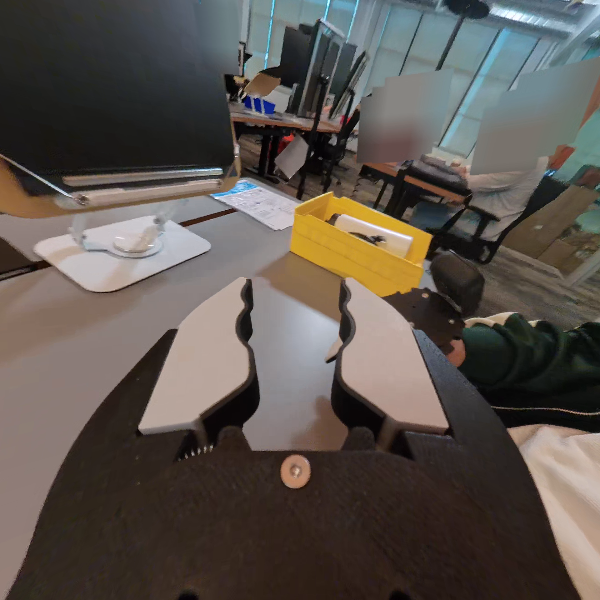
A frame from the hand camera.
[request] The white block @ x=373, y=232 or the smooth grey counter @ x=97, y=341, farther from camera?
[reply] the white block
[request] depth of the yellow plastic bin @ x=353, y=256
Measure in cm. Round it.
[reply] 51 centimetres
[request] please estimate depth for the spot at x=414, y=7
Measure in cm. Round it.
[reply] 488 centimetres
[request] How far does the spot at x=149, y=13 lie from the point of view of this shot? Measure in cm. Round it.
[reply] 30 centimetres
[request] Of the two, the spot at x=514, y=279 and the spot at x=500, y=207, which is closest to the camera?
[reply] the spot at x=500, y=207
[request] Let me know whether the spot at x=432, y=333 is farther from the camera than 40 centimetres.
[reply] no
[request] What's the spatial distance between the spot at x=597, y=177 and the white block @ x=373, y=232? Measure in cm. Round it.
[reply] 642 centimetres
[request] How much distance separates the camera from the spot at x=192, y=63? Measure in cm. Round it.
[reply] 35 centimetres
